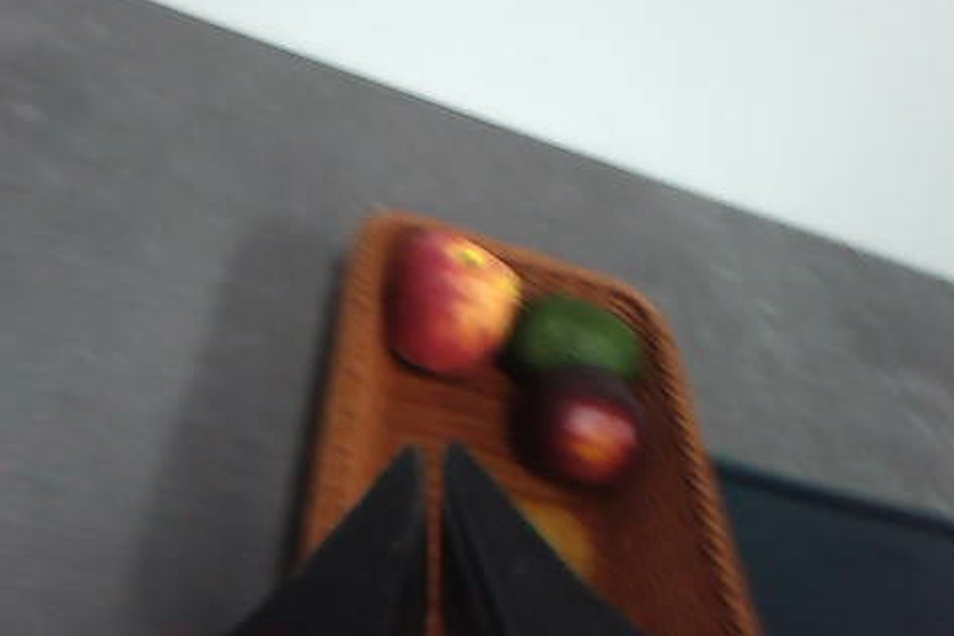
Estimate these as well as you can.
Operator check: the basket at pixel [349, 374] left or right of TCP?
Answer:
left
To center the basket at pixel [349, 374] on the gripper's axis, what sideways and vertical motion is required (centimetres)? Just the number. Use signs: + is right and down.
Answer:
-3.9, 12.5
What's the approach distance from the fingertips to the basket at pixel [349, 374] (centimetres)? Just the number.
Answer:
26.1
